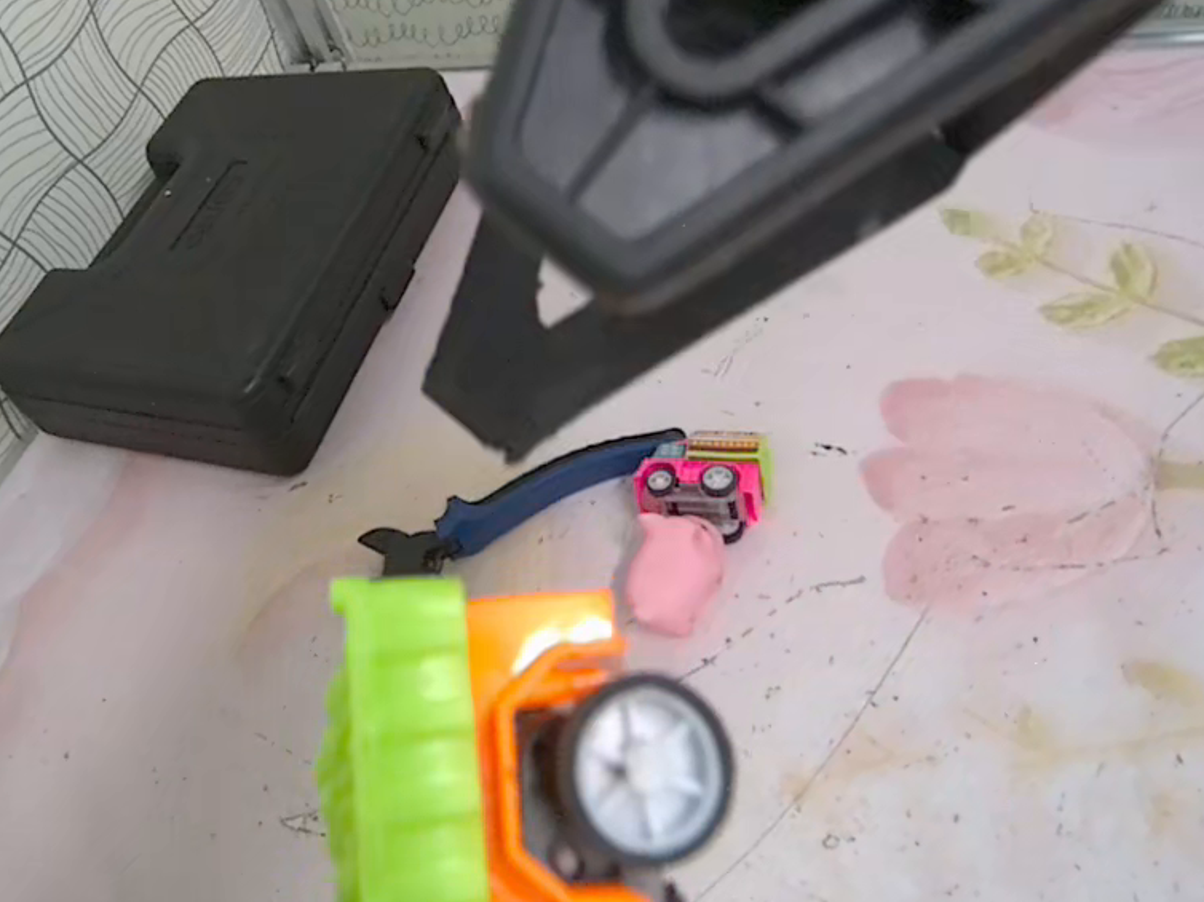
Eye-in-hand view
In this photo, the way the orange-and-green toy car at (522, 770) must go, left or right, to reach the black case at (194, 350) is left.
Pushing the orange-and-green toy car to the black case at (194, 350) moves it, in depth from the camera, farther
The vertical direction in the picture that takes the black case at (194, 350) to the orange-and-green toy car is down.
